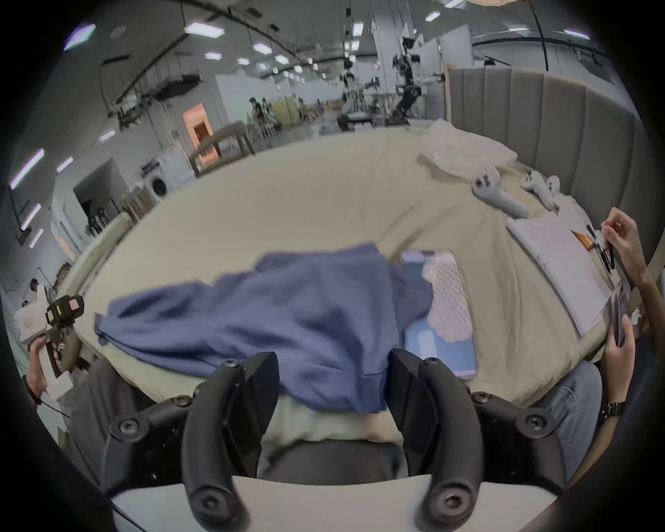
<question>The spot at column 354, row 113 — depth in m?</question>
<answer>3.11 m</answer>
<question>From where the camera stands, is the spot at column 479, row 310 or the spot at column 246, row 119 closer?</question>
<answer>the spot at column 479, row 310</answer>
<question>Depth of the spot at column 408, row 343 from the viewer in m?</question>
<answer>0.17 m</answer>
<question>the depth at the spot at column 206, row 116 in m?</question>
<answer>4.77 m</answer>
